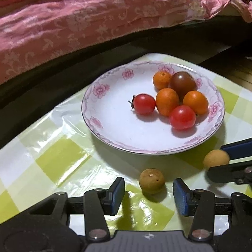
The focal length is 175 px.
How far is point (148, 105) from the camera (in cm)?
21.6
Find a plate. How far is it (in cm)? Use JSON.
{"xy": [109, 127], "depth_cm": 20.9}
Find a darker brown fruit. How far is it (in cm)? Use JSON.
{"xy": [151, 181], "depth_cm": 15.8}
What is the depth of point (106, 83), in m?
0.248
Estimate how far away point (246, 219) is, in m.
0.061
